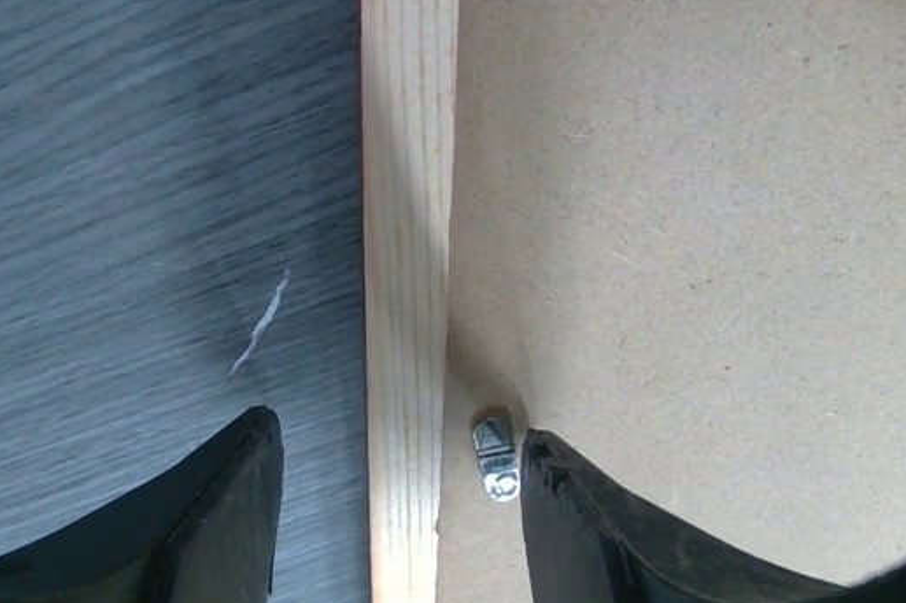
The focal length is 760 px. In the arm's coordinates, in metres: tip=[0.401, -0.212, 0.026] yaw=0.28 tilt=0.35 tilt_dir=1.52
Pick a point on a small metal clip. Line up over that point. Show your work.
Small metal clip: at (496, 454)
Where the gripper would land: (400, 439)
Error right in the picture ≈ 0.020 m
Error up in the picture ≈ -0.008 m
Picture right, in the arm's axes = (cos(yaw), sin(yaw)) = (cos(0.28), sin(0.28)) = (0.961, 0.276)
Picture up, in the arm's axes = (-sin(yaw), cos(yaw)) = (-0.276, 0.961)
Move = error right × picture right + error up × picture up = 0.020 × (0.961, 0.276) + (-0.008) × (-0.276, 0.961) = (0.021, -0.002) m
Target = tip + move = (0.401, -0.212) + (0.021, -0.002) = (0.422, -0.214) m
Distance to move = √(0.021² + (-0.002)²) = 0.021 m
Lined up before the move (within 0.02 m)? 0.021 ≥ 0.02, so no
